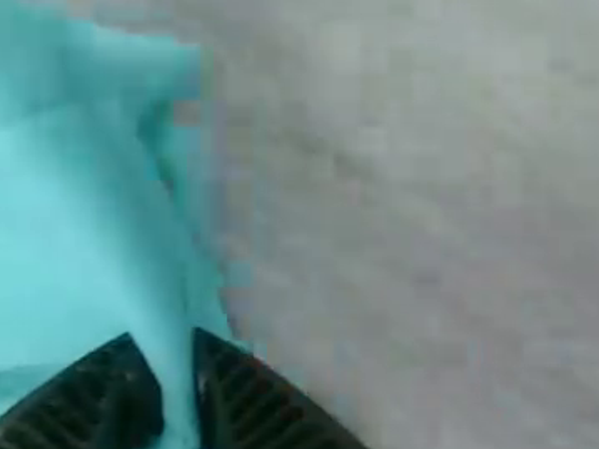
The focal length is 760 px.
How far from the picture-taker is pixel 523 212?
155mm

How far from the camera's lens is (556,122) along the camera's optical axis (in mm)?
152

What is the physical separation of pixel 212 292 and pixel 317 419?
4.7cm

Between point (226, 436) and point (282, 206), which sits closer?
point (226, 436)

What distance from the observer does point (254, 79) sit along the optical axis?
145mm

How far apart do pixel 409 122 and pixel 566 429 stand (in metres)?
0.075

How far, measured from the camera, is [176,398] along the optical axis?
5.05 inches

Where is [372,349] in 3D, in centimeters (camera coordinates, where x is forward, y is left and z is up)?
(16.0, -1.5, -2.6)

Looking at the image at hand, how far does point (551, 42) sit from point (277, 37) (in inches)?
1.99

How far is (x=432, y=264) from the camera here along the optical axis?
156 millimetres

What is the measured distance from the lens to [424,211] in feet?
0.504

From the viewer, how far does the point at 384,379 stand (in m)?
0.161

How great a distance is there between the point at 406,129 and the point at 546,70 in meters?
0.027

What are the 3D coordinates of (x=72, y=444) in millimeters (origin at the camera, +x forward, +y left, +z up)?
(98, 30, -29)

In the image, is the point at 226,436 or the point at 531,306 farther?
the point at 531,306

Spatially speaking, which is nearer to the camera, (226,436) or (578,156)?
(226,436)

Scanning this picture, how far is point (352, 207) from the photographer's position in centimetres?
15.2

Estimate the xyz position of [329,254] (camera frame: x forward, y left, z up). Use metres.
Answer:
(0.154, -0.006, -0.006)

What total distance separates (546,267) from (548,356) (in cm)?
1.9

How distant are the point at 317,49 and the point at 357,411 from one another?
0.075 m

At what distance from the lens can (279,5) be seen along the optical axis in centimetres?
14.2
